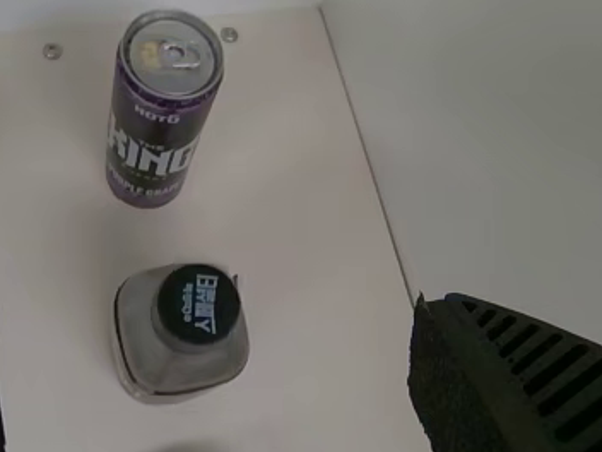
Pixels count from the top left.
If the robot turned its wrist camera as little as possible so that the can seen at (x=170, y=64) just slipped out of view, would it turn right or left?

right

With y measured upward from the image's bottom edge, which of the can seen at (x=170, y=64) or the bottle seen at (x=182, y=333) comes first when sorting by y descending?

the can

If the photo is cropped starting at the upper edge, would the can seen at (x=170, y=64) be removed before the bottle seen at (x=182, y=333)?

yes

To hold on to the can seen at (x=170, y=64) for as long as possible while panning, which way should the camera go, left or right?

left

